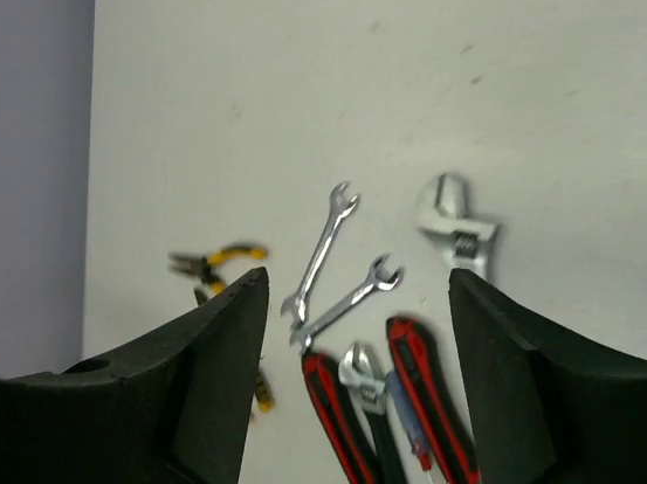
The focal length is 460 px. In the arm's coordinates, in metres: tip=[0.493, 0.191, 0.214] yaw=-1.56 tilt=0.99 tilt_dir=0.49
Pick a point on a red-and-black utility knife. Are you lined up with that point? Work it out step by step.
Red-and-black utility knife: pixel (331, 401)
Spot straight below the gripper: (539, 235)
Error right in the image ≈ -0.179 m
Error up in the image ≈ -0.157 m
Image right, in the arm's axes = (cos(yaw), sin(yaw)) = (cos(-1.56), sin(-1.56)) = (0.011, -1.000)
Image up, in the arm's axes = (-sin(yaw), cos(yaw)) = (1.000, 0.011)
Move = error right × image right + error up × image up = -0.179 × (0.011, -1.000) + (-0.157) × (1.000, 0.011) = (-0.159, 0.177) m
New position = tip + move = (0.493, 0.191) + (-0.159, 0.177) = (0.334, 0.368) m
Distance to move = √((-0.159)² + 0.177²) = 0.238 m
Lined up (within 0.02 m)? 0.238 ≥ 0.02, so no
